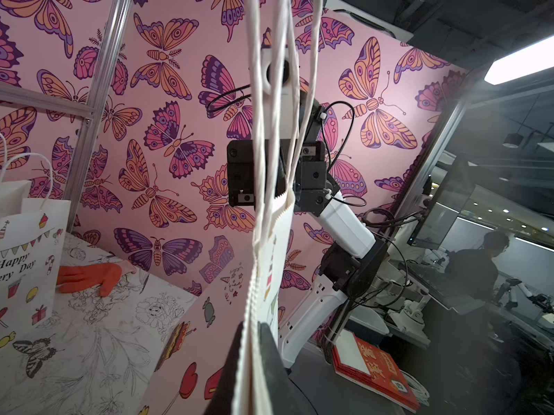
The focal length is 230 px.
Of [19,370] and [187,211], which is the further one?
[187,211]

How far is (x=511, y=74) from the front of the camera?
53.8 cm

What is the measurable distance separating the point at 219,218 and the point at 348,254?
0.45 meters

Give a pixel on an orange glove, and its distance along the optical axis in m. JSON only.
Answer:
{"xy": [88, 278], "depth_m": 0.602}

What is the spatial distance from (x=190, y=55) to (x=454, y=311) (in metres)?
0.95

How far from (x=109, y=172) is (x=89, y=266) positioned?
0.948 ft

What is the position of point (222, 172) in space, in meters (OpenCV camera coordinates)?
(-0.180, -0.106, 0.734)

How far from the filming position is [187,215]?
76.0cm

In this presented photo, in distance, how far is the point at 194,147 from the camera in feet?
2.36

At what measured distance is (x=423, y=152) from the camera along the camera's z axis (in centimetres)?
71.6

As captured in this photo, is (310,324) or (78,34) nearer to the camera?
(310,324)

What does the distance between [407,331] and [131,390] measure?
1149mm

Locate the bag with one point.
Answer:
(185, 341)

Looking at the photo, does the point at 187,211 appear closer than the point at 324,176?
No

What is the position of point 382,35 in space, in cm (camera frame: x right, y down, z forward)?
(28.8, -44.6, 66.7)

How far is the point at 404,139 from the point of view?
71.7 centimetres

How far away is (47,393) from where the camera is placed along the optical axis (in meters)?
0.38

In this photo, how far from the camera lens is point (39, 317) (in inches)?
17.81

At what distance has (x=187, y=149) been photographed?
2.367 feet
